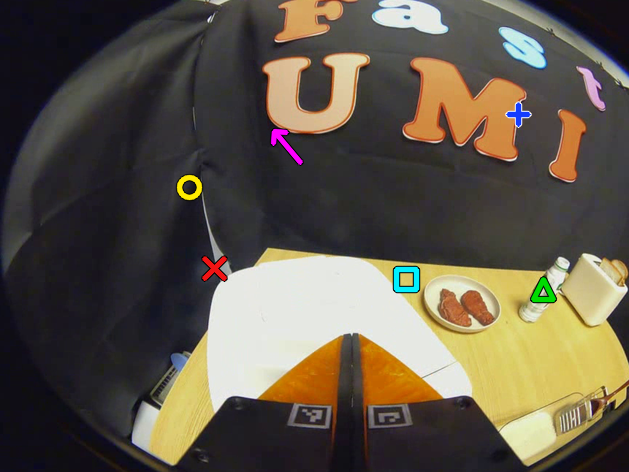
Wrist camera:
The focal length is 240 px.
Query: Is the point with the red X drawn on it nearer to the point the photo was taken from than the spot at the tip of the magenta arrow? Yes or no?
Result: no
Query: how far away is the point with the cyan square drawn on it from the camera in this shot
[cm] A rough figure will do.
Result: I'd estimate 58 centimeters.
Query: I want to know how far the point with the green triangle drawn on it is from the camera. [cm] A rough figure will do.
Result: Close to 32 centimeters.
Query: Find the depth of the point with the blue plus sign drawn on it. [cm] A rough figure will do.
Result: That's 37 centimeters.
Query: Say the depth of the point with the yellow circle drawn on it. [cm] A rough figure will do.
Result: I'd estimate 71 centimeters.
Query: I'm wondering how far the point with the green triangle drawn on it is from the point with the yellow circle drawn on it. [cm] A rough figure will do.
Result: Somewhere around 108 centimeters.
